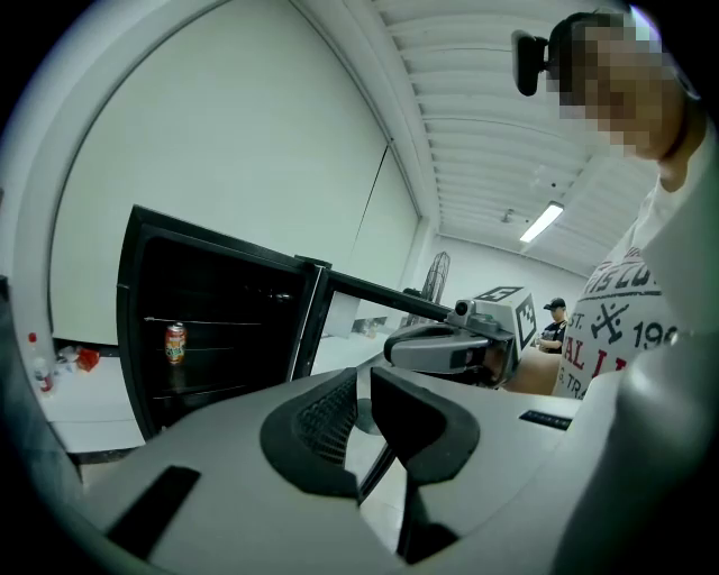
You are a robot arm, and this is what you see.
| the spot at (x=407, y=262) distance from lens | 263 centimeters. |
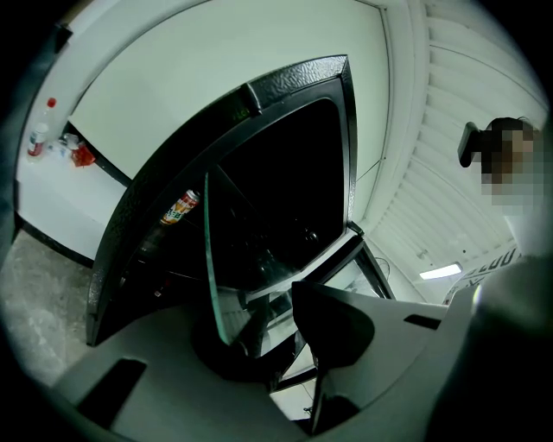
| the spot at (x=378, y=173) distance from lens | 154 centimeters. |
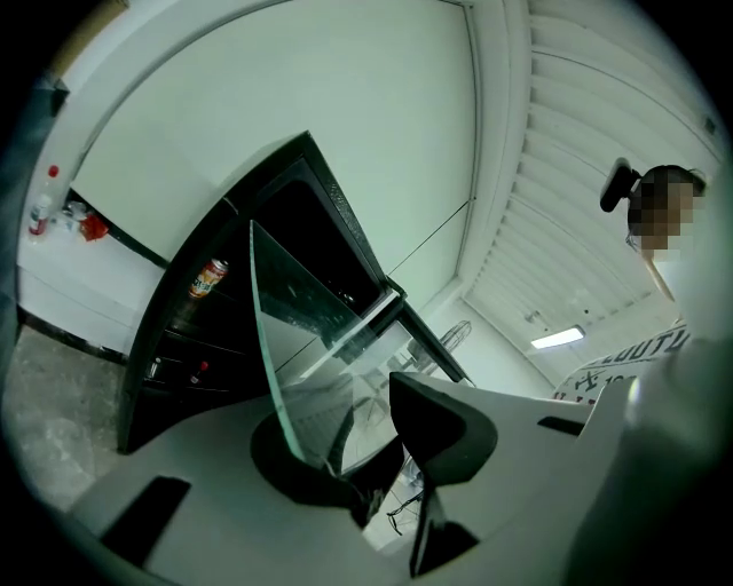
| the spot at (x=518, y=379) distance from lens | 240 centimeters. |
